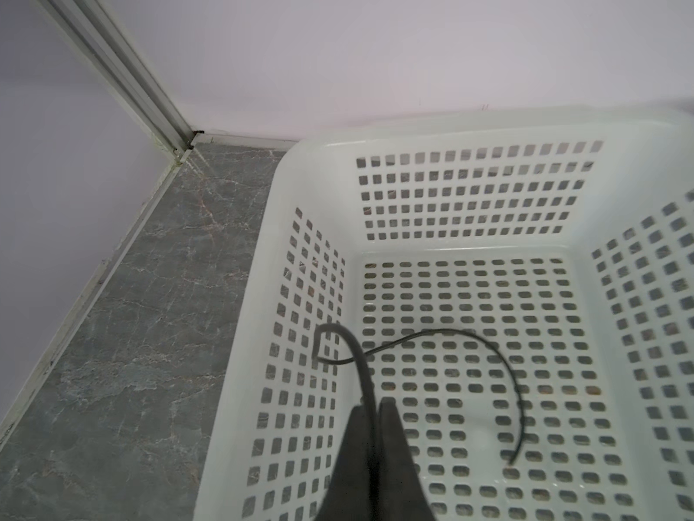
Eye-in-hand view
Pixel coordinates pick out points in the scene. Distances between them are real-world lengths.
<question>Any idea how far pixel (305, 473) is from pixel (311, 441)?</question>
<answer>0.015 m or so.</answer>
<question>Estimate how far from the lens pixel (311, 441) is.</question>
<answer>The depth is 0.178 m.</answer>
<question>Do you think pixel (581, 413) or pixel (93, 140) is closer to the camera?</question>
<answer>Going with pixel (581, 413).</answer>
